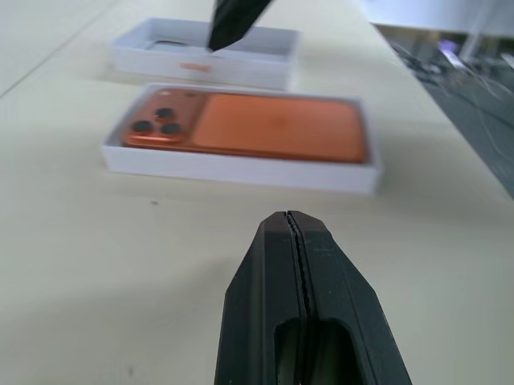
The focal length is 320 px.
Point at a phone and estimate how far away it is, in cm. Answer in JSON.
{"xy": [166, 114], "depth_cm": 21.7}
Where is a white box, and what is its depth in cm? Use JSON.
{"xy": [186, 60], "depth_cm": 28.0}
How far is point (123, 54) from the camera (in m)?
0.284
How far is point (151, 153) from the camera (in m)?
0.189
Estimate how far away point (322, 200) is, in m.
0.182
